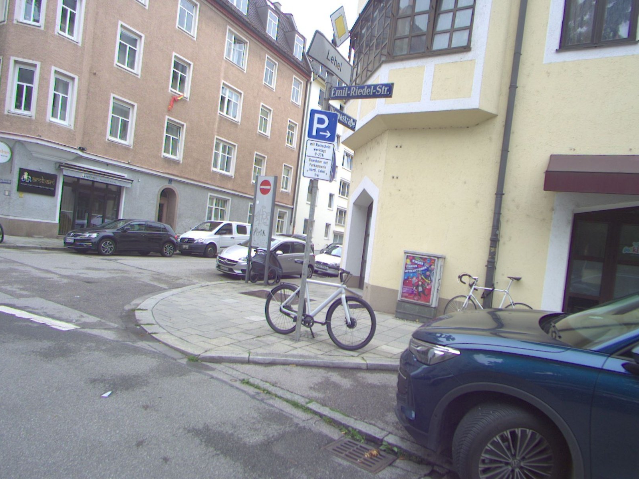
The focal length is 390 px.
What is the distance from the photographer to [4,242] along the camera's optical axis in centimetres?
1428

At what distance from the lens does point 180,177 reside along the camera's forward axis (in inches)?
894

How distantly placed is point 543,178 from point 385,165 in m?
3.10

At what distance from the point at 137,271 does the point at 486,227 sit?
368 inches

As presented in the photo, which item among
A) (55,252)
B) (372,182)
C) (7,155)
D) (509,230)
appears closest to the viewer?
(509,230)

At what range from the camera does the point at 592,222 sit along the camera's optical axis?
6880 mm

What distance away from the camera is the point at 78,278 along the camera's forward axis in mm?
9320

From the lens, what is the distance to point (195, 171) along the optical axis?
23.7 meters

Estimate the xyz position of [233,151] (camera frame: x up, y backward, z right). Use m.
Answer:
(5.56, -26.36, -5.66)

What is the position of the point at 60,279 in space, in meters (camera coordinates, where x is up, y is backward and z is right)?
(-0.85, -8.82, -5.67)

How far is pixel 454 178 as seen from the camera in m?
7.80

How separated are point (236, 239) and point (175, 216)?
4.82m

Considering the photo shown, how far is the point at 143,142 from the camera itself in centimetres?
2074

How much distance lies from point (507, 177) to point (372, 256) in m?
3.15

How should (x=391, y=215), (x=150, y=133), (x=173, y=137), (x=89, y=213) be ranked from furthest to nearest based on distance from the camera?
1. (x=173, y=137)
2. (x=150, y=133)
3. (x=89, y=213)
4. (x=391, y=215)

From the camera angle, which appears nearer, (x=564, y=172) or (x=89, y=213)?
(x=564, y=172)

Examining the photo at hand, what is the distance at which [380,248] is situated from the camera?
8.56 meters

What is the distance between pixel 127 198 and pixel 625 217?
66.7ft

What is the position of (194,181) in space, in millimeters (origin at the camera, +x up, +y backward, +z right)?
(3272, -23480, -7326)

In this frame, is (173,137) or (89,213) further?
(173,137)

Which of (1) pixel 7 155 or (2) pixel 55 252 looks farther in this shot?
(1) pixel 7 155

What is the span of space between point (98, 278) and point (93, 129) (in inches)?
462

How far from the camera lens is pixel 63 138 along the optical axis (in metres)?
17.1
